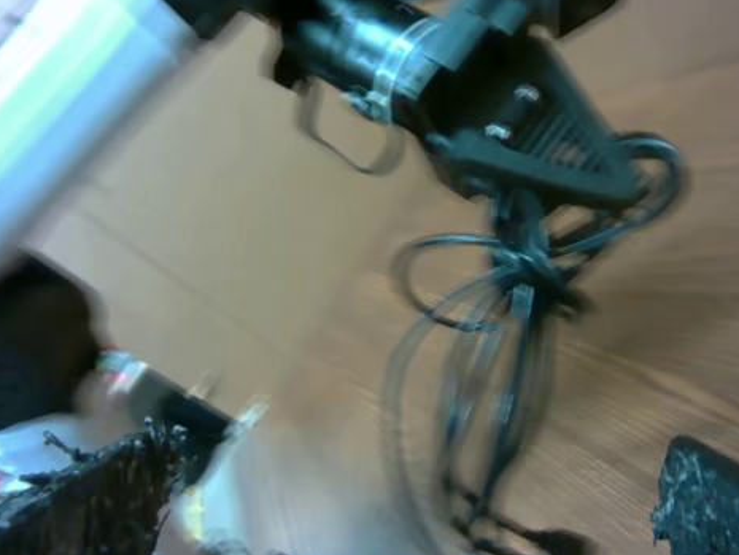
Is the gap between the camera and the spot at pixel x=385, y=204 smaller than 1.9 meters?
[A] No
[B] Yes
B
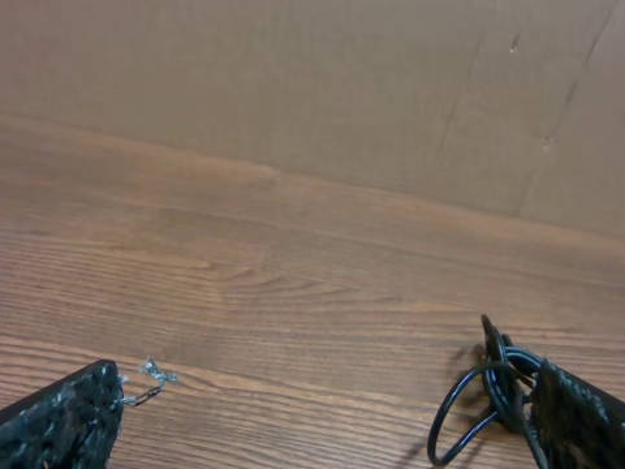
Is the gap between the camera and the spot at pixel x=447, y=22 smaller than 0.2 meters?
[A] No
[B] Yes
A
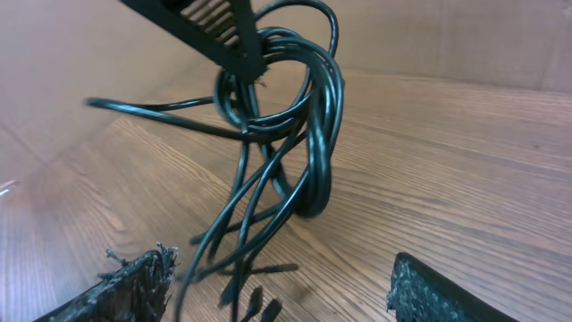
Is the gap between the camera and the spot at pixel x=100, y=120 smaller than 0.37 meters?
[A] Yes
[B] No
B
